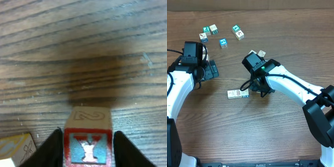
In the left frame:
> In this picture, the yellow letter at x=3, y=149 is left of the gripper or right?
I'd say left.
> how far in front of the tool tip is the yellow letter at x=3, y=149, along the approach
I'd say 1.0 cm.
